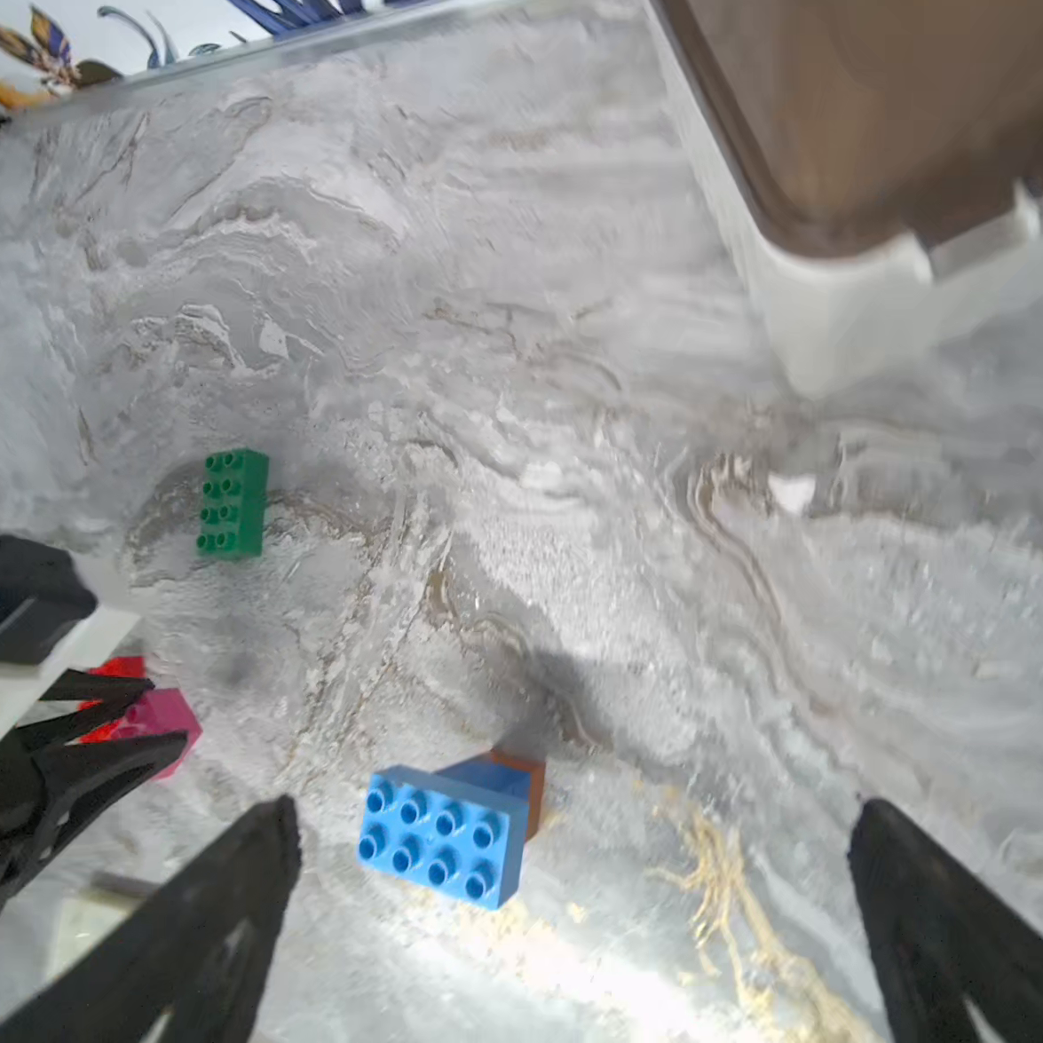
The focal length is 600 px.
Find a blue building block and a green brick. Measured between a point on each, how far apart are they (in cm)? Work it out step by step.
Blue building block: at (444, 830), depth ≈ 22.4 cm
Green brick: at (237, 471), depth ≈ 37.6 cm
Difference in the image plane ≈ 21.1 cm
Depth difference = 37.6 - 22.4 = 15.2 cm
Total distance = sqrt(difference in the image plane^2 + depth difference^2) = sqrt(21.1^2 + 15.2^2) = 26.0 cm
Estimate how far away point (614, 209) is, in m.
0.35
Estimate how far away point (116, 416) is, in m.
0.45
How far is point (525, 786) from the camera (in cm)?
27.1
